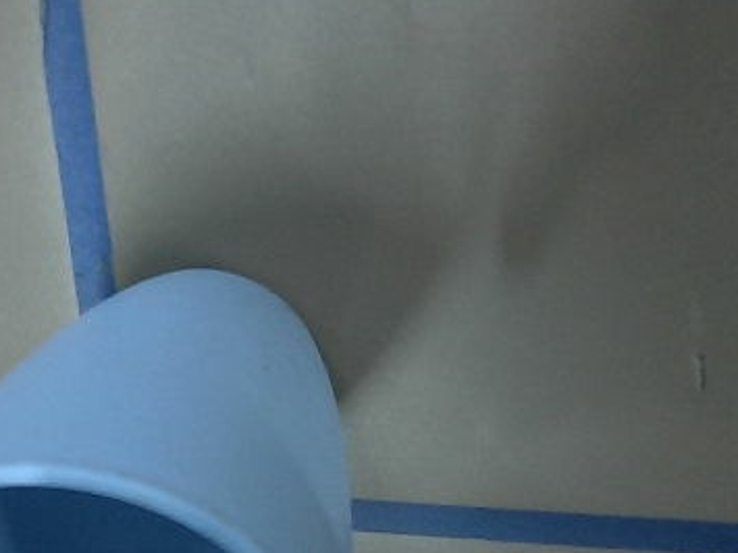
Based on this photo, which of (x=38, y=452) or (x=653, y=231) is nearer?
(x=38, y=452)

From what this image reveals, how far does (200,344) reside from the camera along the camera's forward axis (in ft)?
0.58

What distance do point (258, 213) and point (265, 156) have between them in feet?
0.04

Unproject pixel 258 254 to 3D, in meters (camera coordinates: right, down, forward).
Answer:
(-0.026, -0.005, 0.222)

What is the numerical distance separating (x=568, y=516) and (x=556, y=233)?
0.242ft

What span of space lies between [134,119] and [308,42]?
1.68 inches

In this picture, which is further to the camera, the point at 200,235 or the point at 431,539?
the point at 431,539

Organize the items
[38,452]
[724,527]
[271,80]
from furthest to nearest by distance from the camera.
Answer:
[724,527]
[271,80]
[38,452]

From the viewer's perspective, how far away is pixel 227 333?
186 mm

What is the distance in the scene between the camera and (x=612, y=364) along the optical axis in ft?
0.74

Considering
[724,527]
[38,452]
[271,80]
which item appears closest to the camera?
[38,452]

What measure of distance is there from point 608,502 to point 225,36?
5.61 inches

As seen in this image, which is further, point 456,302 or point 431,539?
point 431,539

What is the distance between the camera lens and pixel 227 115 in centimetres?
21.1

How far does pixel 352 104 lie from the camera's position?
8.18 inches

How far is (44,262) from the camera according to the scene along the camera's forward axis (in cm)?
22.7

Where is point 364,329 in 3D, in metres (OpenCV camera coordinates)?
(-0.001, 0.012, 0.227)

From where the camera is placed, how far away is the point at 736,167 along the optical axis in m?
0.21

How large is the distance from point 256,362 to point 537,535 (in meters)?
0.10

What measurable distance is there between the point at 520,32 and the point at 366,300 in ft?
0.22

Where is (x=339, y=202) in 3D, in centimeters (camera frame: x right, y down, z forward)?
(-0.7, -1.6, 21.6)

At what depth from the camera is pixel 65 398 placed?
0.15 meters

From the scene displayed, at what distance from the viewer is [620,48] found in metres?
0.20
